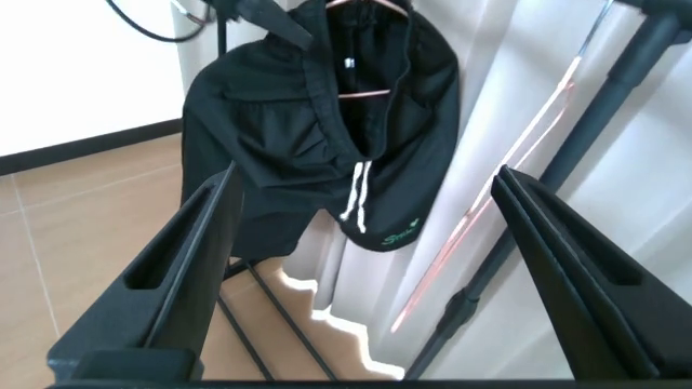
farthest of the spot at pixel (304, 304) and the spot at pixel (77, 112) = spot at pixel (77, 112)
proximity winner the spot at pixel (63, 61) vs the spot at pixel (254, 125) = spot at pixel (254, 125)
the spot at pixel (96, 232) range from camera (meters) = 1.41
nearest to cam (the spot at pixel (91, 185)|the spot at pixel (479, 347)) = spot at pixel (479, 347)
